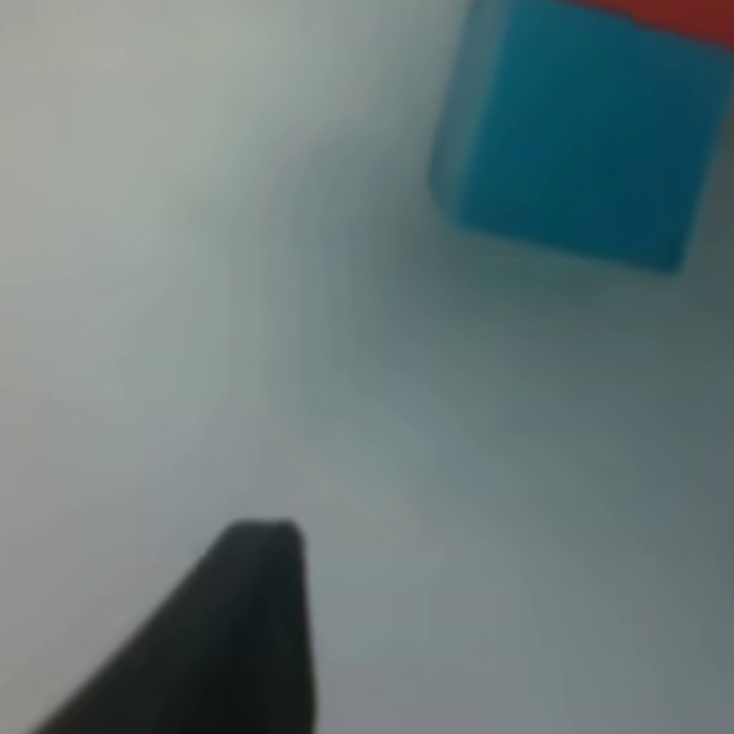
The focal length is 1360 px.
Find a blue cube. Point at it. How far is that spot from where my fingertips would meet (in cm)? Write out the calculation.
Where the fingertips would meet: pixel (537, 587), depth ≈ 12.0 cm
Blue cube: pixel (582, 114), depth ≈ 21.8 cm
Ahead = object depth − fingertip depth = 21.8 − 12.0 = 9.8 cm
Right of the fingertips ≈ 1.1 cm
Down from the fingertips ≈ -5.0 cm
Distance = √(ahead² + right² + down²) = √(9.8² + 1.1² + (-5.0)²) = 11.1 cm
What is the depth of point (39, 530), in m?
0.271
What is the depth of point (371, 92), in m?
0.264
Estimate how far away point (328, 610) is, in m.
0.277
